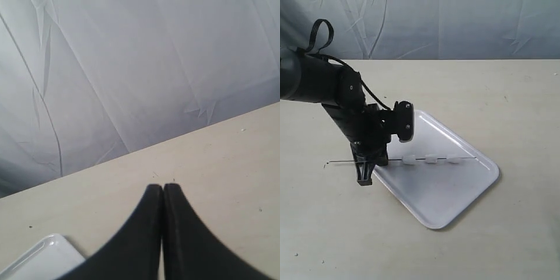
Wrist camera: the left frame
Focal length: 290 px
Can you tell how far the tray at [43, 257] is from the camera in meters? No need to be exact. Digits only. 0.47
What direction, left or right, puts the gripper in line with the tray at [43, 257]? left
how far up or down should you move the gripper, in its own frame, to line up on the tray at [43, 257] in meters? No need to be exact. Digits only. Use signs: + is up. -0.29
